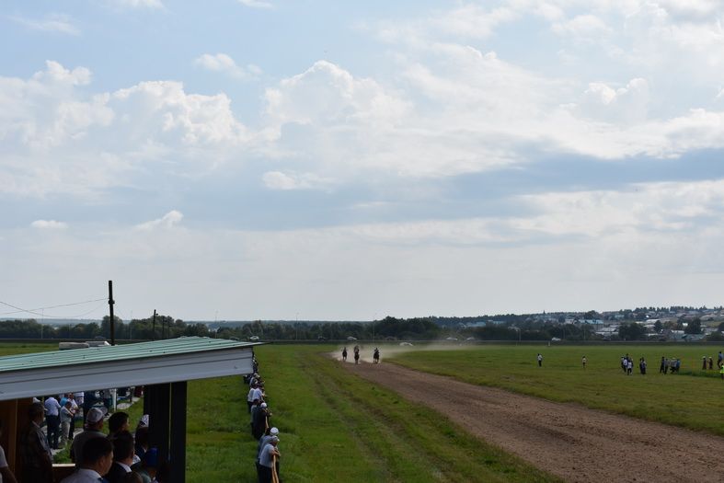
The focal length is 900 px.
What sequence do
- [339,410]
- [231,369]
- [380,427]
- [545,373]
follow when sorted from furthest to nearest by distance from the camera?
[545,373] > [339,410] > [380,427] > [231,369]

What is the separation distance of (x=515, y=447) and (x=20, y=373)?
20646 millimetres

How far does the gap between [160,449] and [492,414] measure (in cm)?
2588

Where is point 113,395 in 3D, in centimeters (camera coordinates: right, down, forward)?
(-888, 550, 3212)

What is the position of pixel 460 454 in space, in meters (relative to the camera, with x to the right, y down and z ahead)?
(2.71, 5.85, 24.73)

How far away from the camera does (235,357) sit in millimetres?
8422

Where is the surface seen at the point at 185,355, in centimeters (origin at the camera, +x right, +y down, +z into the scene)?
(-165, 106, 838)

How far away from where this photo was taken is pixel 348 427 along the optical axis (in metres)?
30.4

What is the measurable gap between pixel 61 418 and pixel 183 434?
594 inches

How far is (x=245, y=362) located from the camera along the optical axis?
8367mm

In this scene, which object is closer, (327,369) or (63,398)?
(63,398)

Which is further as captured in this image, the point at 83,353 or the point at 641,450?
the point at 641,450

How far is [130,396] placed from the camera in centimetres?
3884

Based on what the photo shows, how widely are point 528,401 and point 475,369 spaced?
27.4 m

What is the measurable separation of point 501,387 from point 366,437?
923 inches

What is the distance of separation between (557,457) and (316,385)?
26931 millimetres

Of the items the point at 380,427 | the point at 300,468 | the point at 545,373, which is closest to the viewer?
the point at 300,468

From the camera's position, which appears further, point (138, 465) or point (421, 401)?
point (421, 401)

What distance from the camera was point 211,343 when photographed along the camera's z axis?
10.5 metres

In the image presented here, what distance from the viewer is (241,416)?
107ft

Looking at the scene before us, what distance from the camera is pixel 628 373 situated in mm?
63062

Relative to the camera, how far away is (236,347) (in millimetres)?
8438

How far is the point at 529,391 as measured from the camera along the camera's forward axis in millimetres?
46250
